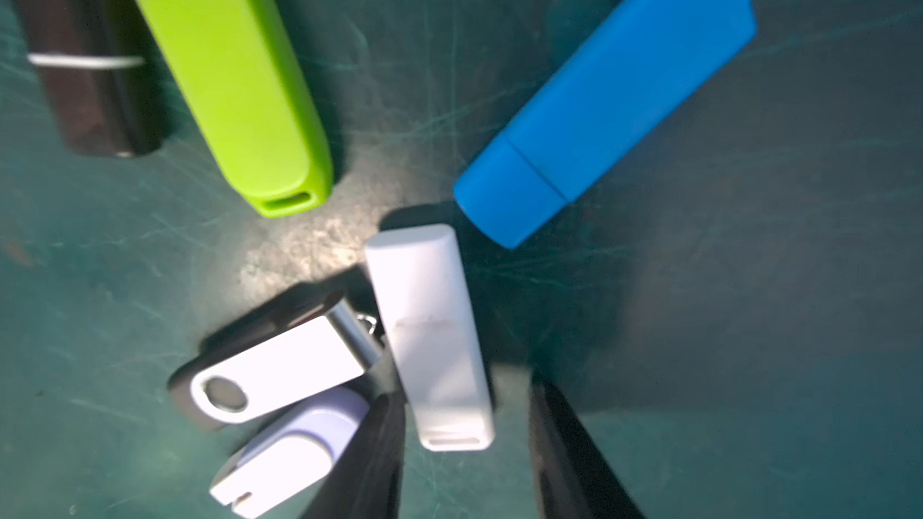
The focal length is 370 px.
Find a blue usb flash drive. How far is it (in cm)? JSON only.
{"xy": [678, 28], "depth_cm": 5.7}
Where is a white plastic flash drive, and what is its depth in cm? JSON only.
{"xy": [415, 257], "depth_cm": 7.7}
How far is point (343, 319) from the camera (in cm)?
8.3
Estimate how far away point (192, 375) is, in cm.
9.1
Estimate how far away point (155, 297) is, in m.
0.097
